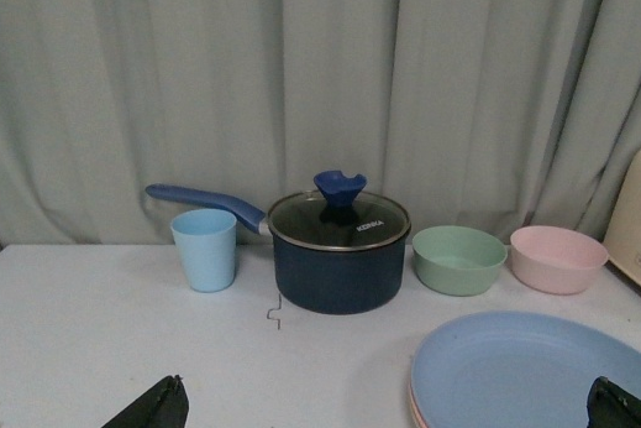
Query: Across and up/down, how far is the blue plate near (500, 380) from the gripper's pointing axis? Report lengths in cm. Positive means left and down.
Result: -14.9, 24.4
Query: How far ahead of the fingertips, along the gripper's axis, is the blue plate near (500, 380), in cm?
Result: 27.2
